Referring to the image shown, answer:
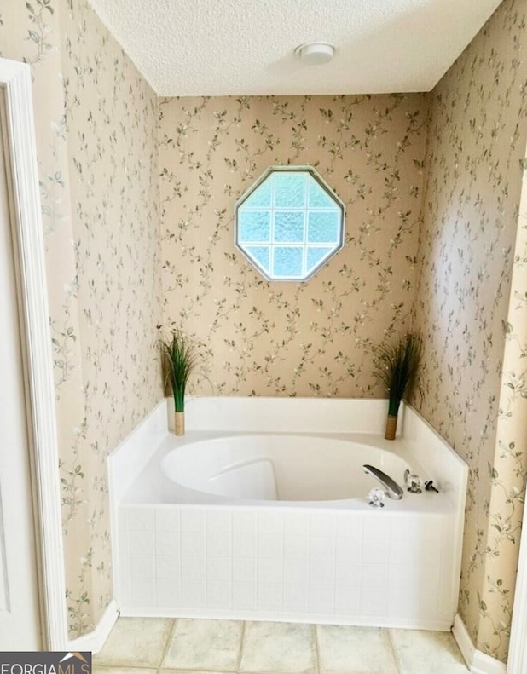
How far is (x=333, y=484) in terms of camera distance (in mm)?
2360

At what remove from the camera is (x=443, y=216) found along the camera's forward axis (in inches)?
77.3

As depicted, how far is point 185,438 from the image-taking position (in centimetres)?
236

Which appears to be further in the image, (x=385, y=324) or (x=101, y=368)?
(x=385, y=324)

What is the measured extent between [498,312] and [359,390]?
1.15 m

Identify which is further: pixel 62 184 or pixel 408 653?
pixel 408 653

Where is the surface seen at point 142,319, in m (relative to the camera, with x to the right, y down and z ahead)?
(-0.59, -0.09, 2.07)

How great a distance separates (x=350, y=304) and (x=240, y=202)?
0.83m

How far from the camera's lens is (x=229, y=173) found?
2319 millimetres

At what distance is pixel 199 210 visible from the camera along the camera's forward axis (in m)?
2.36

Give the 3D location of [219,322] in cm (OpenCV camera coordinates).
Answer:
(-25, -8, 243)

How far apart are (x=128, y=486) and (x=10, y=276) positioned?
1296 mm

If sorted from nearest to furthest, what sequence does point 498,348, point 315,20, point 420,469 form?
point 315,20 < point 498,348 < point 420,469

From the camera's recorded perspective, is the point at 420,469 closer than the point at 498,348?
No

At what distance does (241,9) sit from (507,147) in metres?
1.07

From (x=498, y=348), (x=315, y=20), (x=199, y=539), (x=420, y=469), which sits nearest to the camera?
(x=315, y=20)

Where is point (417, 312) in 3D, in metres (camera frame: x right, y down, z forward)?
(0.84, -0.13, 2.33)

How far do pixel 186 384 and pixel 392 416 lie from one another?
1175mm

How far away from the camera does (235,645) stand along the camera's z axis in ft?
5.21

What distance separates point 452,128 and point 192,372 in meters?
1.78

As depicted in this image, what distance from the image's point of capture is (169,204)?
2358 mm

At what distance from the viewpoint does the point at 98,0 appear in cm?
53

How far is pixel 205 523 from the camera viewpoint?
5.53 ft
